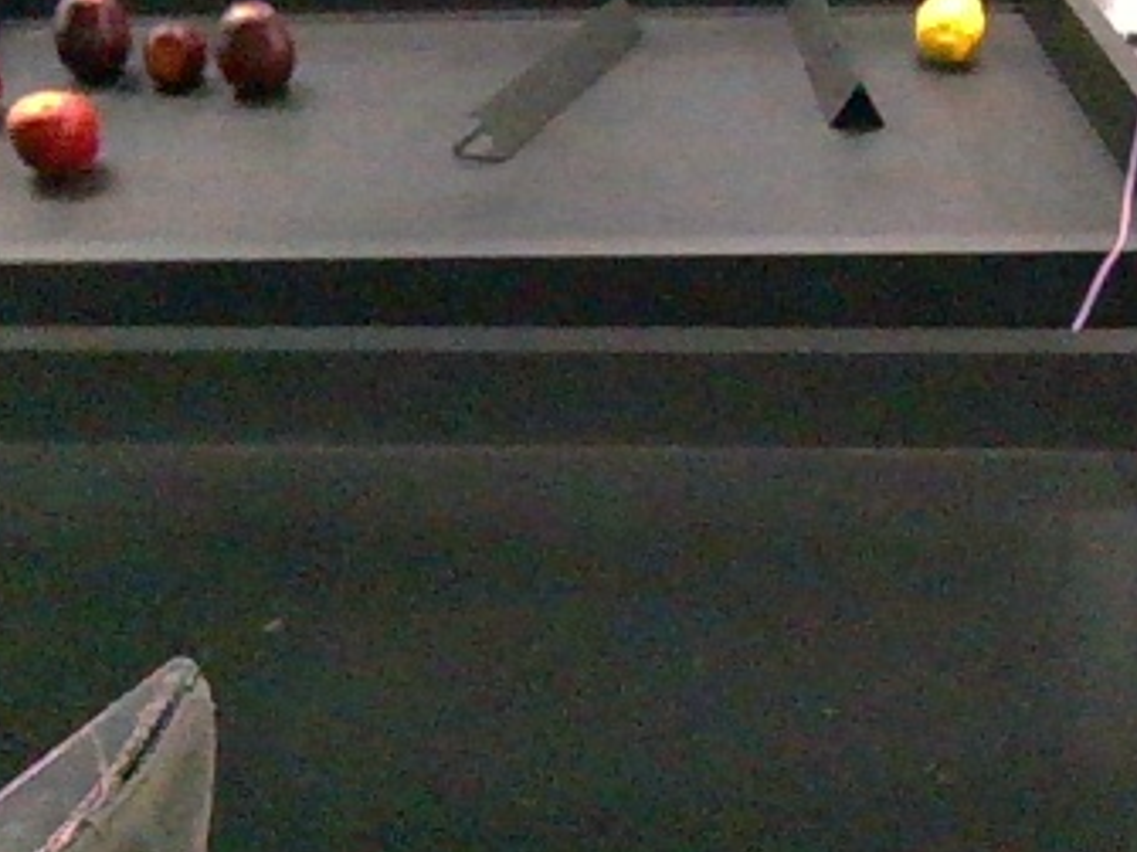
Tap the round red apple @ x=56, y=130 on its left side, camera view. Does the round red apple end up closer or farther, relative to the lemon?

closer

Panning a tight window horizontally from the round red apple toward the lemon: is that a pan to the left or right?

right

